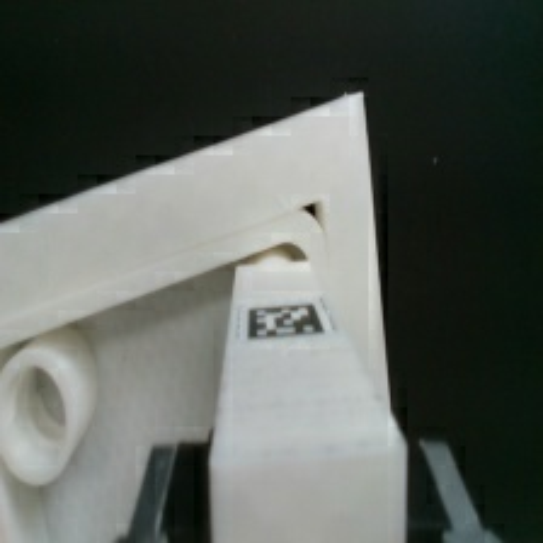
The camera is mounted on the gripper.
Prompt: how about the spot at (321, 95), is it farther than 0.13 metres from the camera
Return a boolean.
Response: True

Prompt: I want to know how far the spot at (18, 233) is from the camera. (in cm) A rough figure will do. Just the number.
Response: 15

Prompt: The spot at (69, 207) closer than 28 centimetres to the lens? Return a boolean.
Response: True

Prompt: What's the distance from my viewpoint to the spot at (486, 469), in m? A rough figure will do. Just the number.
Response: 0.21

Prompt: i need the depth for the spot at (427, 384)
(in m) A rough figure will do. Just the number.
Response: 0.20

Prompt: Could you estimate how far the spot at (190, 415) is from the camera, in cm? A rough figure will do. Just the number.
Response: 19

